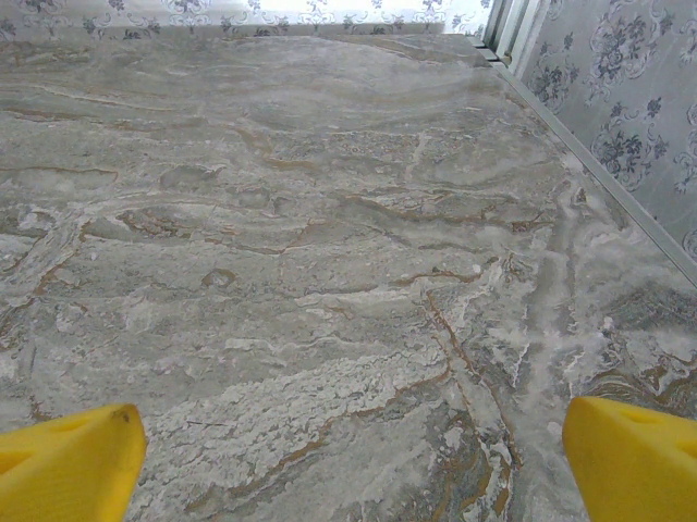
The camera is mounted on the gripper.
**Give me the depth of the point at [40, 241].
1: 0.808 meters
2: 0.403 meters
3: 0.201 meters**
3

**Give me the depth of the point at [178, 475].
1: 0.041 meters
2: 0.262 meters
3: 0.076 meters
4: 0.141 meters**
4

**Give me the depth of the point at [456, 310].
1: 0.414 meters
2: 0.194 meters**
2

